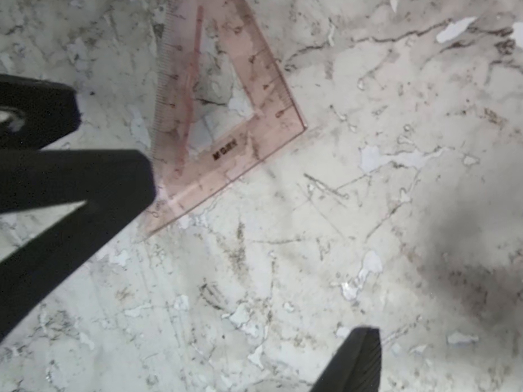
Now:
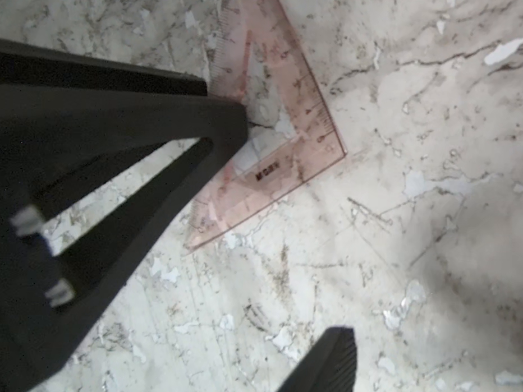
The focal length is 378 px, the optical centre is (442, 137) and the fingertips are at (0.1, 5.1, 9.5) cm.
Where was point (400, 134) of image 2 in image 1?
[355, 110]
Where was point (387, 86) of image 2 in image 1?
[342, 62]
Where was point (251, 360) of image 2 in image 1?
[208, 339]
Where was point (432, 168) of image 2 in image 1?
[387, 143]
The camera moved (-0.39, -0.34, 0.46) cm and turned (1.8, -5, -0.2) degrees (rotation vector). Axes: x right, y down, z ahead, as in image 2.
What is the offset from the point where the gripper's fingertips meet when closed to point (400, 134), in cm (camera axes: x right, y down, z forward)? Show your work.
Same point in image 1: (355, 110)
Lens distortion: small, but non-square pixels can throw off triangulation
Depth by eye ≈ 11.6 cm
Right of the camera = (x − centre x) × depth ÷ focal length = (400 − 442) × 11.6 ÷ 378 = -1.3 cm
Down from the camera = (y − centre y) × depth ÷ focal length = (134 − 137) × 11.6 ÷ 378 = -0.1 cm
Offset = (right, down, depth) − fingertips = (-1.3, -0.1, 11.6) − (0.1, 5.1, 9.5) = (-1.4, -5.2, 2.1) cm
Is that point where the fingertips would close? no
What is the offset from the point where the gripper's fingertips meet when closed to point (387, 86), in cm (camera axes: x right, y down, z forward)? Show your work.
Same point in image 1: (342, 62)
Lens distortion: small, but non-square pixels can throw off triangulation
Depth by eye ≈ 11.7 cm
Right of the camera = (x − centre x) × depth ÷ focal length = (387 − 442) × 11.7 ÷ 378 = -1.7 cm
Down from the camera = (y − centre y) × depth ÷ focal length = (86 − 137) × 11.7 ÷ 378 = -1.6 cm
Offset = (right, down, depth) − fingertips = (-1.7, -1.6, 11.7) − (0.1, 5.1, 9.5) = (-1.8, -6.7, 2.2) cm
Is that point where the fingertips would close? no
